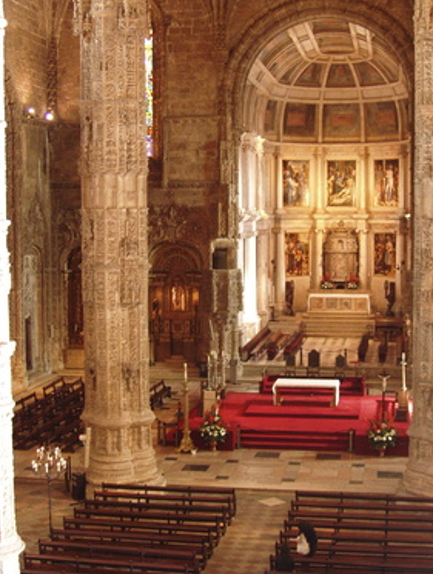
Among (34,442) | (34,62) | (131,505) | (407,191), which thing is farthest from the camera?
(407,191)

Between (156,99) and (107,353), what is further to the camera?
(156,99)

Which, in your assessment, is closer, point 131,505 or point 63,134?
point 131,505

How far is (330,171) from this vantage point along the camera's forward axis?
149ft

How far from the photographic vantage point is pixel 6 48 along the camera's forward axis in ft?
102

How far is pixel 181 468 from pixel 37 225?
1287cm

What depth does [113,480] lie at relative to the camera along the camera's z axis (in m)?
20.0

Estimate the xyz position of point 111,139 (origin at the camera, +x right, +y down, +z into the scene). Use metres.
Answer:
(-2.07, -2.93, 19.82)

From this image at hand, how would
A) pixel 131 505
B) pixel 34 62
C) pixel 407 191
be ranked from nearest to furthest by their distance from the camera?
pixel 131 505 < pixel 34 62 < pixel 407 191

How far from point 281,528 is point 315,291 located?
1070 inches

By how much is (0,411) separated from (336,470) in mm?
11392

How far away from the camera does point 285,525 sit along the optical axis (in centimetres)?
1696

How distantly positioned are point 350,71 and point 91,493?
2826 cm

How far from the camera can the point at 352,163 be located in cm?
4517

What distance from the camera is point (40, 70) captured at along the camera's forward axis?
33.9 meters

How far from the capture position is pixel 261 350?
119ft

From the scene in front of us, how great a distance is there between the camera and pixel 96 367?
20.3m

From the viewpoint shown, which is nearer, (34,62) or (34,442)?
(34,442)

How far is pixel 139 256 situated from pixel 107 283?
2.87 feet

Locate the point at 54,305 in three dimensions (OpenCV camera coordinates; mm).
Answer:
(-5497, 626, 34188)

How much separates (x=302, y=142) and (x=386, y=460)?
23.7 meters

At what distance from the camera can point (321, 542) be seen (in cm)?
1699

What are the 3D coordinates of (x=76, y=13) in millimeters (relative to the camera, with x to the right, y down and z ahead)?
(-2834, -5543, 20170)
